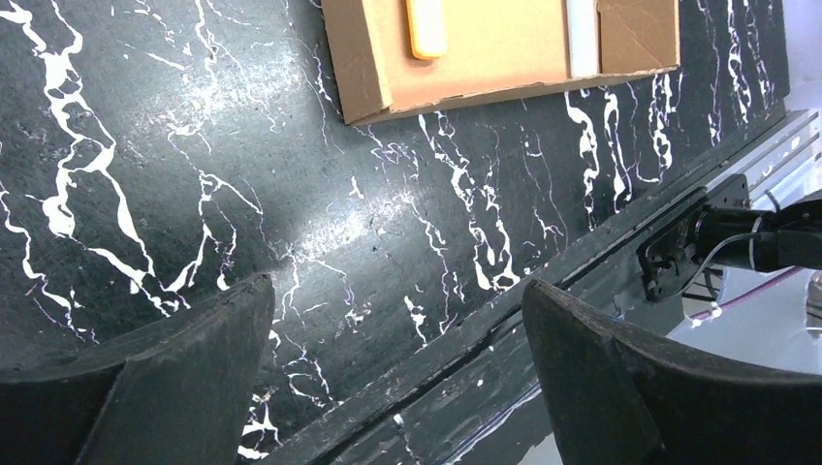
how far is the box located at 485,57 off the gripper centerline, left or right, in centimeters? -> Roughly 6.4 centimeters to the right.
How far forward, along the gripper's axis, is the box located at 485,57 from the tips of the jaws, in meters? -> About 0.222 meters along the axis.
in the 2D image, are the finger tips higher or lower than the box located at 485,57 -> In the 2D image, the finger tips appear lower than the box located at 485,57.
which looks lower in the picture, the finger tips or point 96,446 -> Point 96,446 is lower in the picture.
